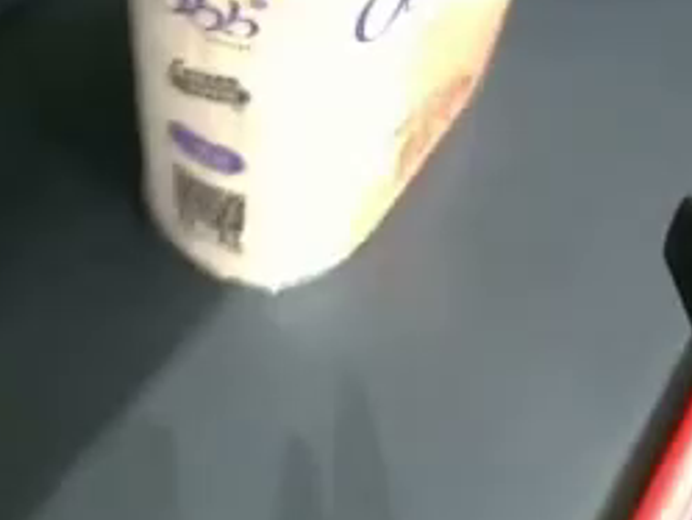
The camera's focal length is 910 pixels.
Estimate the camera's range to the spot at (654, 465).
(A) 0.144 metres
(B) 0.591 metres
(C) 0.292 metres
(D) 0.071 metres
C
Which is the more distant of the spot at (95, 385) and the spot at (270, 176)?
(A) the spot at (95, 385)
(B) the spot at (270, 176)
A
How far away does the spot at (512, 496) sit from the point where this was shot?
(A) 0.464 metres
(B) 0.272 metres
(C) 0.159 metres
B
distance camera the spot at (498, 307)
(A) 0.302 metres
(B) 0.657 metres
A
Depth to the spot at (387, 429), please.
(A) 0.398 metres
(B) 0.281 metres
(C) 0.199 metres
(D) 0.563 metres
B
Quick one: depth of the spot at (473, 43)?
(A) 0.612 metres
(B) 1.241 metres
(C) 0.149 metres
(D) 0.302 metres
D
